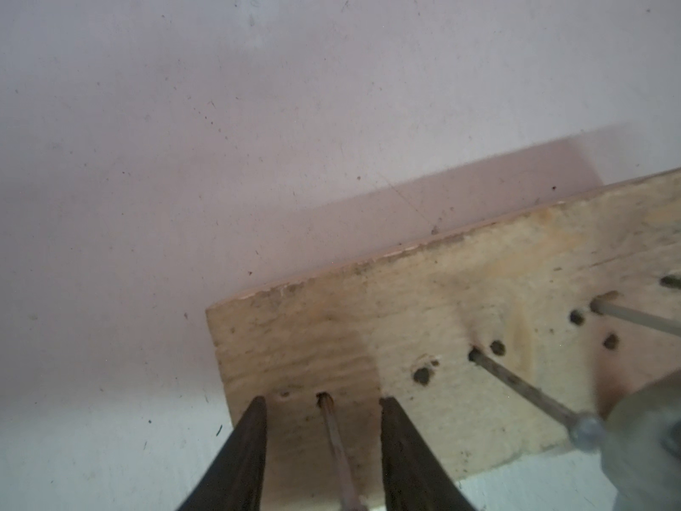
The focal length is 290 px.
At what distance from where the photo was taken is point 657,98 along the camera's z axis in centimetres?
15.5

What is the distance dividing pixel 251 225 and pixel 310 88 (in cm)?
6.9

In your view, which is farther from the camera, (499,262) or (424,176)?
(424,176)

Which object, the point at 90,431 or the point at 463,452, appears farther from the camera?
the point at 90,431

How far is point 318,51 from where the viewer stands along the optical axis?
0.139 metres

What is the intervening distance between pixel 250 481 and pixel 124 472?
3.85 inches

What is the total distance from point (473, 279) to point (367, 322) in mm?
40

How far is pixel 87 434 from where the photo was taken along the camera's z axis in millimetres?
123

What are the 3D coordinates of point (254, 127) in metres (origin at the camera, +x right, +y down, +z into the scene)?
(-0.042, -0.058, 0.135)

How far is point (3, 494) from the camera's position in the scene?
0.119 metres

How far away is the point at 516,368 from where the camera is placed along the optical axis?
0.105m

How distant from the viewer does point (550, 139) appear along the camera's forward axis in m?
0.148

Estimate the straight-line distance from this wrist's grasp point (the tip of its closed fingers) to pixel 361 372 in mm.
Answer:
18

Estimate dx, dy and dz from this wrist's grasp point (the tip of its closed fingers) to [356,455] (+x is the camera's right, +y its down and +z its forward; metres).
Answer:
(0.011, 0.013, 0.000)

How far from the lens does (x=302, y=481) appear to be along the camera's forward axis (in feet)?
0.306

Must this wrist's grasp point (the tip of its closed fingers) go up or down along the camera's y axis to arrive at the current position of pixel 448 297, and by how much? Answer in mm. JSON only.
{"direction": "up", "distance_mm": 35}

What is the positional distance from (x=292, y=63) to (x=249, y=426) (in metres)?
0.145

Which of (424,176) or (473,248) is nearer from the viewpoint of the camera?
(473,248)

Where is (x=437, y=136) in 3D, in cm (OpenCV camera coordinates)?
(4.7, -5.4, 14.2)

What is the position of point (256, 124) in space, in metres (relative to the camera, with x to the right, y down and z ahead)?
(-0.041, -0.059, 0.135)

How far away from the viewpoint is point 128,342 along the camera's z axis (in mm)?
126

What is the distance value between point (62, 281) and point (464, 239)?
0.174m

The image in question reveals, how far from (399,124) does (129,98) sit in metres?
0.131

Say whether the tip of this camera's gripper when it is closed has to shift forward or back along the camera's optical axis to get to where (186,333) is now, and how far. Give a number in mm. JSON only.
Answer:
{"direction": "forward", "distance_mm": 33}

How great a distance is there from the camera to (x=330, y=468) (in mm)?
95
